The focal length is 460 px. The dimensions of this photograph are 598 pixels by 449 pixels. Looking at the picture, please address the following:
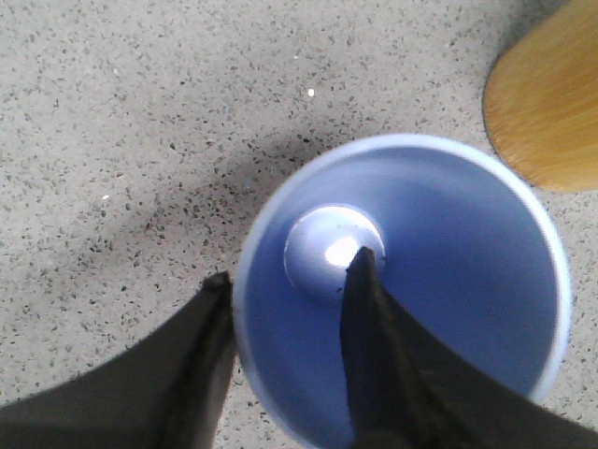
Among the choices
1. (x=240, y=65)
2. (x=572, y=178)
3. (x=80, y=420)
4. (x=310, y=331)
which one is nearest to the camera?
(x=80, y=420)

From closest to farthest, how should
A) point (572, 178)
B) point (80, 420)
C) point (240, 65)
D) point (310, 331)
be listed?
point (80, 420)
point (310, 331)
point (572, 178)
point (240, 65)

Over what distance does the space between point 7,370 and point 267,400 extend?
5.85 inches

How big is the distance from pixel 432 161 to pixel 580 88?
0.248 feet

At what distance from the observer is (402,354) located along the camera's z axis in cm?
8.4

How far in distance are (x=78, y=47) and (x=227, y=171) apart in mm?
86

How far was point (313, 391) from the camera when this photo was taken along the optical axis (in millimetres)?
126

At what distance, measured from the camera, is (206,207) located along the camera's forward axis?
0.206 metres

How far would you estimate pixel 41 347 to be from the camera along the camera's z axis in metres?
0.194

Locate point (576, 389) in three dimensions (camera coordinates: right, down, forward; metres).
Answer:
(0.128, 0.086, 0.214)

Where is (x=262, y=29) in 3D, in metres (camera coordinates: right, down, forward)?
(-0.018, -0.082, 0.216)

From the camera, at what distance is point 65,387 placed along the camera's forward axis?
0.069m

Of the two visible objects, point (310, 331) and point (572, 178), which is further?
point (572, 178)

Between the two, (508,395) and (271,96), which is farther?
(271,96)

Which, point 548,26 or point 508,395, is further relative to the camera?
point 548,26

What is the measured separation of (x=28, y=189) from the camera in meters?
0.199

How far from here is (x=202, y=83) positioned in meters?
0.211

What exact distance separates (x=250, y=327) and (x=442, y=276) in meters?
0.075

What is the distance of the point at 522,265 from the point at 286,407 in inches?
2.68

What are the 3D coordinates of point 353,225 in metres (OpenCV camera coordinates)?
(0.023, 0.010, 0.198)

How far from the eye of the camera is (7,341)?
0.193m

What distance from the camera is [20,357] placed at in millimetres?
193

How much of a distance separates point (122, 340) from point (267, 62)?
0.458 feet
